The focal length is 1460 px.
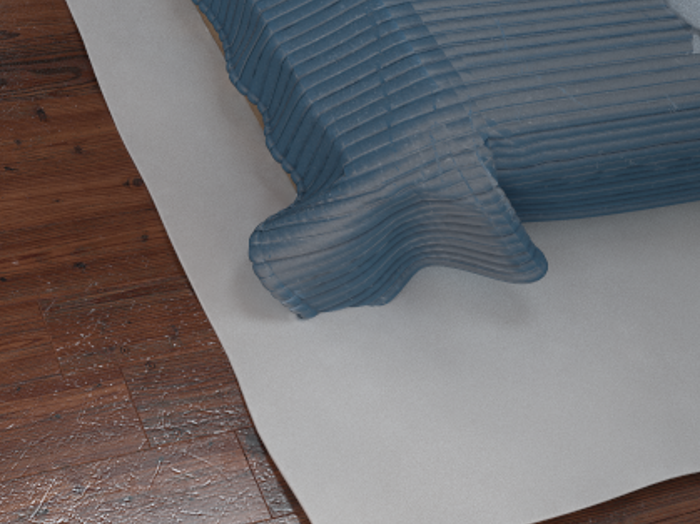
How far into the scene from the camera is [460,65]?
2.15m

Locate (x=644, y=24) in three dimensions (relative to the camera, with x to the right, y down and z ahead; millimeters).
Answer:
(466, -378, 2332)

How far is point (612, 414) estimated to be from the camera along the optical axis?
2140mm

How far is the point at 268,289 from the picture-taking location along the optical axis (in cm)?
210

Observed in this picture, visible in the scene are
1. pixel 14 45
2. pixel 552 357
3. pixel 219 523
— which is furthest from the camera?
pixel 14 45

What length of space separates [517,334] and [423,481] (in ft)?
1.02

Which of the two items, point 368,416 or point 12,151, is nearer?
point 368,416

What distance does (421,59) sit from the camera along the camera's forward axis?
7.05 ft

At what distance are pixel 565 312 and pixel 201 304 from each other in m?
0.55

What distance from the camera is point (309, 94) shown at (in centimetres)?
217

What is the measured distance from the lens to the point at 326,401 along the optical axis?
205 cm

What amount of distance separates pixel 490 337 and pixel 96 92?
75cm

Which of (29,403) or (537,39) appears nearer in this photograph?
(29,403)

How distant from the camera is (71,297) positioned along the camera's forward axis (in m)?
2.07

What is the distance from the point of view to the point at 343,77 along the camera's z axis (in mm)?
2171

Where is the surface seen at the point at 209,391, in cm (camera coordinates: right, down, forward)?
(-19, 17, 203)

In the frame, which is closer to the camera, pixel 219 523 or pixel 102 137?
pixel 219 523

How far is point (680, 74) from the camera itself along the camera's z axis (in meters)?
2.28

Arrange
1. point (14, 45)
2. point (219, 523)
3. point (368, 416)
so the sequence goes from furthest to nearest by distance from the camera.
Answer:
point (14, 45), point (368, 416), point (219, 523)

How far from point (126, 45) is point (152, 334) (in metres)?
0.60

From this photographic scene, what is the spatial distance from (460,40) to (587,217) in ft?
1.15

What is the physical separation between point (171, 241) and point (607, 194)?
674 millimetres

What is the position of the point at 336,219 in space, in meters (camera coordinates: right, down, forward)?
(-0.02, -0.06, 2.07)
